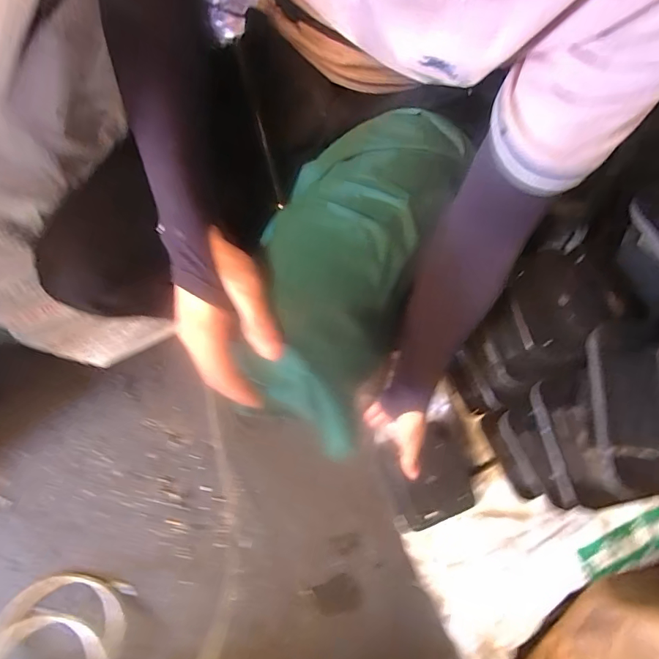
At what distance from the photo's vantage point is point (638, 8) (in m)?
0.199

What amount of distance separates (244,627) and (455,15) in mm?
767

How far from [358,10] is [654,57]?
0.200 m

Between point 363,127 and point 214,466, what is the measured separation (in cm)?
59.6

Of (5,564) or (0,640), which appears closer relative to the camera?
(0,640)

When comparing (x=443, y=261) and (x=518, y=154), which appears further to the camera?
(x=443, y=261)

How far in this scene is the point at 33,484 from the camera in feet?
2.609

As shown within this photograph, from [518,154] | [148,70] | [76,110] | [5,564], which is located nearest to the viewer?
[518,154]

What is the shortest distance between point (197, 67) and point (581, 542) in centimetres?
84.1

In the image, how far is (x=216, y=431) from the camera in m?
0.761

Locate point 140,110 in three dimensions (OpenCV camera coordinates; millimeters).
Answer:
(-156, -180, 350)

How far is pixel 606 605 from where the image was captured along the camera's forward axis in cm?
64.3

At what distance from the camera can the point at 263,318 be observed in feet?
1.074

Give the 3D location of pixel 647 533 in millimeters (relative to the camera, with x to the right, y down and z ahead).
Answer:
(518, 332, 692)

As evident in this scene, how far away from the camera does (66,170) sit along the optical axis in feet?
1.400

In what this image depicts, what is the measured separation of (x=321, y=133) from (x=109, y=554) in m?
0.780

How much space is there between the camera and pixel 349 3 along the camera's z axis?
314 mm

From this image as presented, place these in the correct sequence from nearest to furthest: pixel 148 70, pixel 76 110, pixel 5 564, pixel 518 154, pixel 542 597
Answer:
1. pixel 518 154
2. pixel 148 70
3. pixel 76 110
4. pixel 542 597
5. pixel 5 564

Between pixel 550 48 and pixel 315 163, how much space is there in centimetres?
25.8

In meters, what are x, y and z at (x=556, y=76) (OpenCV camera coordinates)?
(0.135, -0.151, 0.253)

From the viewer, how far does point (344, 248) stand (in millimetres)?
381

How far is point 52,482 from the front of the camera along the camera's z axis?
807mm

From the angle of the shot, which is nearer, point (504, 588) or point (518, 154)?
point (518, 154)
